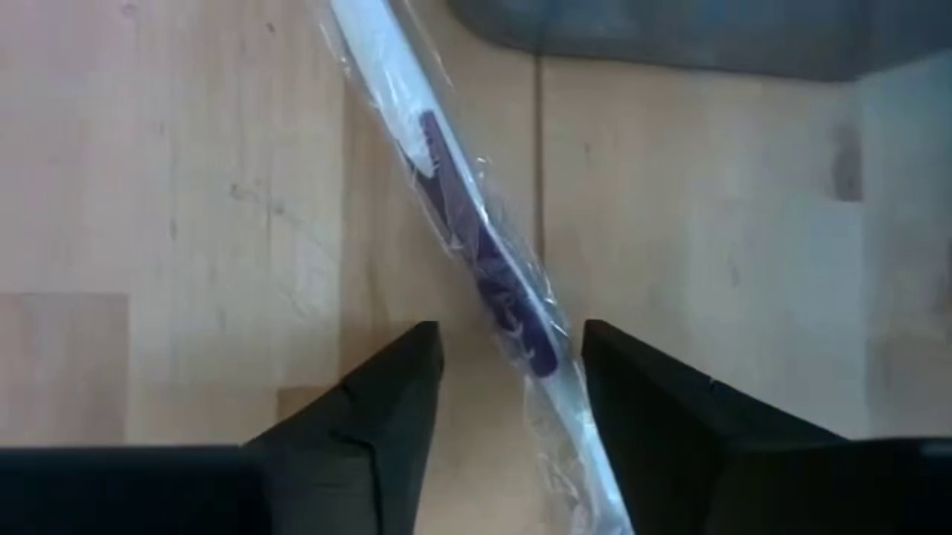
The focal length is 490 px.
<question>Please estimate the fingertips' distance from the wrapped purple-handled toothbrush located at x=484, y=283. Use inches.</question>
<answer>1.0 in</answer>
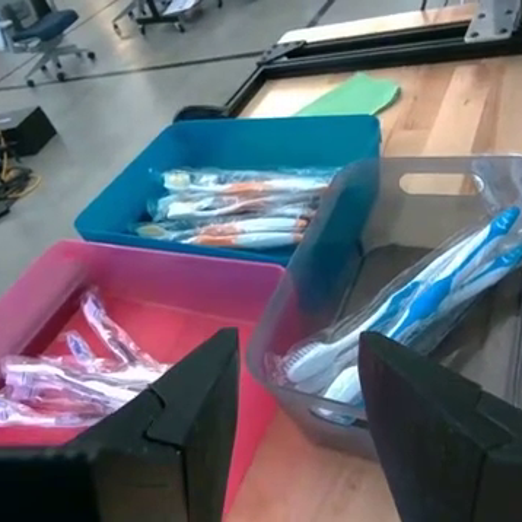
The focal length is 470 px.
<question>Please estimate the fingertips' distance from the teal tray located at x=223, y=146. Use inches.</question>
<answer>17.5 in</answer>
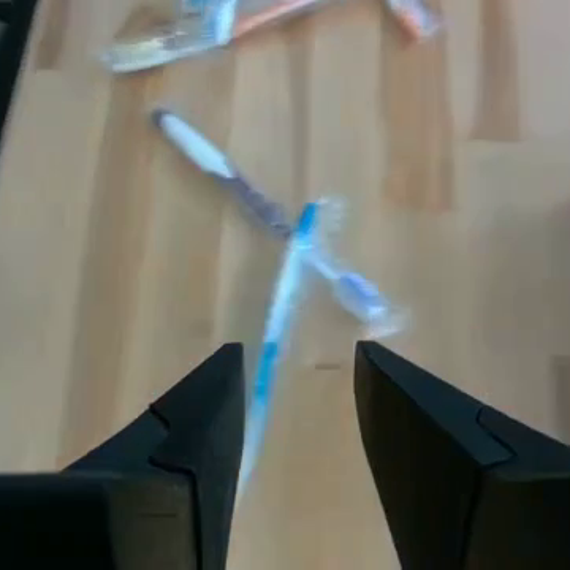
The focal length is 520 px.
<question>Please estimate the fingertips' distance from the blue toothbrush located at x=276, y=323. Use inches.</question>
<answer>6.3 in</answer>
